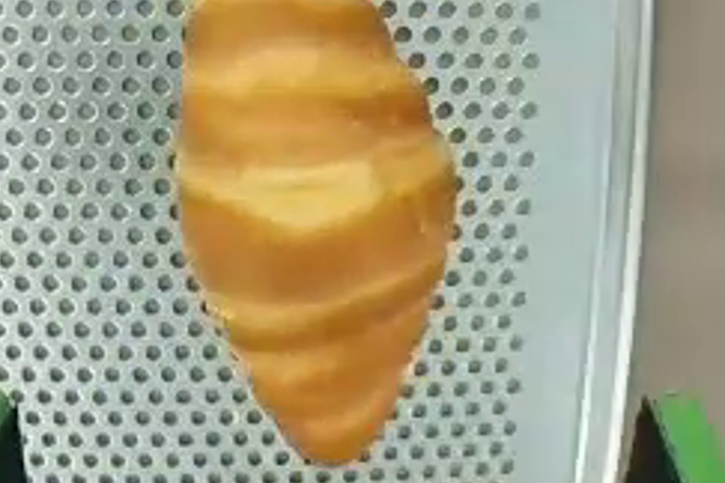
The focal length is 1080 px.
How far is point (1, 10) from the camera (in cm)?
28.3
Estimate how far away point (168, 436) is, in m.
0.305
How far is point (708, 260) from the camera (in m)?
0.313
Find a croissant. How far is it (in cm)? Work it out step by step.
Location: (317, 183)
Opposite edges: (178, 182), (455, 199)
Apparent size = sqrt((455 - 178)^2 + (199 - 182)^2) = 278 px
Actual size ≈ 6.7 cm
Depth = focal length * actual size / apparent size = 1080 * 6.7 / 278 = 26.0 cm
